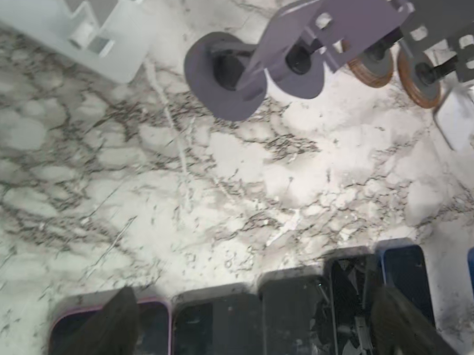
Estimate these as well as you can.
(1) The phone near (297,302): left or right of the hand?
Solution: right
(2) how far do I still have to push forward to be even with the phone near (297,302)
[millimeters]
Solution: 107
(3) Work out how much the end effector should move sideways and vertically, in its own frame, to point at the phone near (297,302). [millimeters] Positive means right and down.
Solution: (38, 148)
